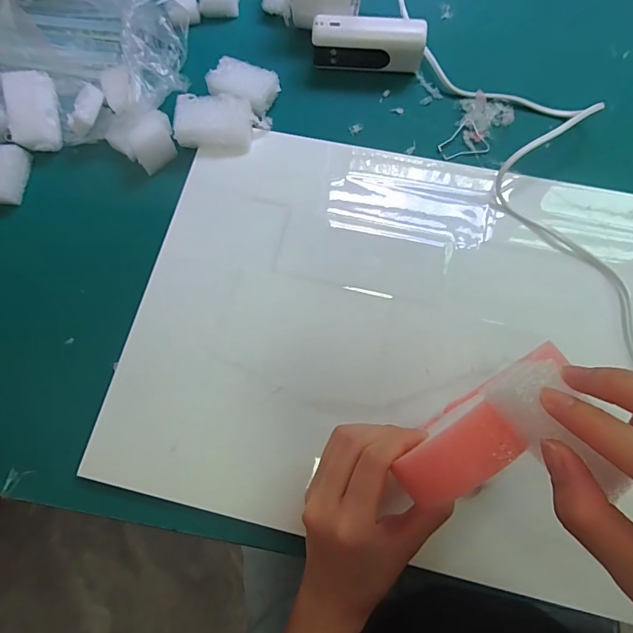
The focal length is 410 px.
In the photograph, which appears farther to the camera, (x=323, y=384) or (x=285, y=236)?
(x=285, y=236)

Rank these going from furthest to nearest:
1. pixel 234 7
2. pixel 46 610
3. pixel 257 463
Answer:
pixel 46 610 > pixel 234 7 > pixel 257 463

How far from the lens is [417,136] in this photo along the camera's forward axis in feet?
1.161

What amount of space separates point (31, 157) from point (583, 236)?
46.2cm

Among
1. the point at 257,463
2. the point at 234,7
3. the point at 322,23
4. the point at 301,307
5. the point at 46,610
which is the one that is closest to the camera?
the point at 257,463

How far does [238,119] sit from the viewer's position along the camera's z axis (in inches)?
13.39

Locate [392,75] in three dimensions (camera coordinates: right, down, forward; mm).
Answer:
(70, -221, 372)

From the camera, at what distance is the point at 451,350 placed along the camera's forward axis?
0.291m

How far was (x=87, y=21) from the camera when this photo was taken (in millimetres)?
394

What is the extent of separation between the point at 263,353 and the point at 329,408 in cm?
6.2

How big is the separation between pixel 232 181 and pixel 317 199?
7.2 centimetres

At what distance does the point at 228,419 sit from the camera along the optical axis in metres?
0.283

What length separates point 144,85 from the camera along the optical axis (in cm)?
32.6

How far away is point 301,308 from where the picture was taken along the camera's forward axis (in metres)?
0.307

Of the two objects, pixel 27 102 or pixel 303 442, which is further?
pixel 27 102

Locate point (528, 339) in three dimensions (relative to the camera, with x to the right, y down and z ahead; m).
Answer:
(0.150, 0.016, 0.286)

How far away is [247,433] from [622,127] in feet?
1.327

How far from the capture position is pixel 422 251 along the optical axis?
0.316 metres

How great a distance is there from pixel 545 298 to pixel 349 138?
0.207 meters

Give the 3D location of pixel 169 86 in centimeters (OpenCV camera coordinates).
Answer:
(-12.1, -19.0, 33.5)

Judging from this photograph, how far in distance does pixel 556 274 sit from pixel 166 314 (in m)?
0.292

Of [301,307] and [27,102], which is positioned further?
[27,102]

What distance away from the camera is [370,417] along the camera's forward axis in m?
0.280
